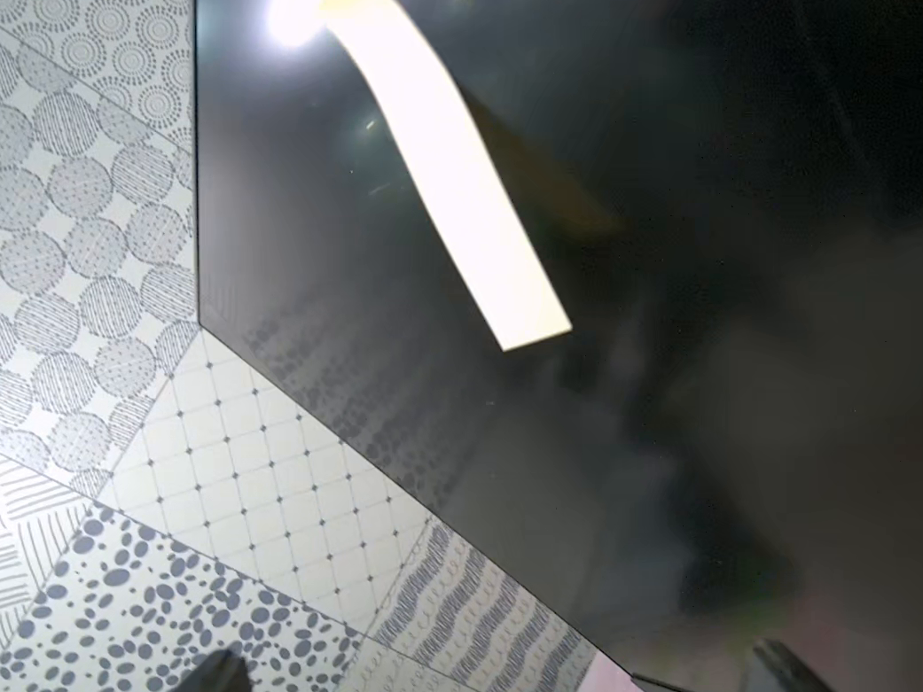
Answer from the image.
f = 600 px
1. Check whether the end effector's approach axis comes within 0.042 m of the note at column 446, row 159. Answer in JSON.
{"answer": false}
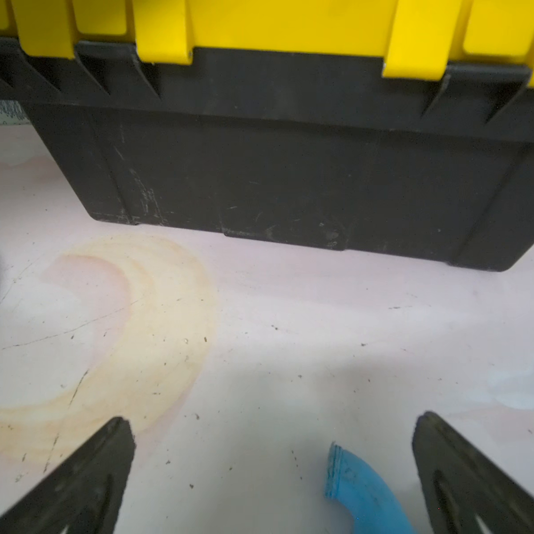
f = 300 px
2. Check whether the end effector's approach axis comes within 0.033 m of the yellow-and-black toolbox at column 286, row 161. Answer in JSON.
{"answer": false}
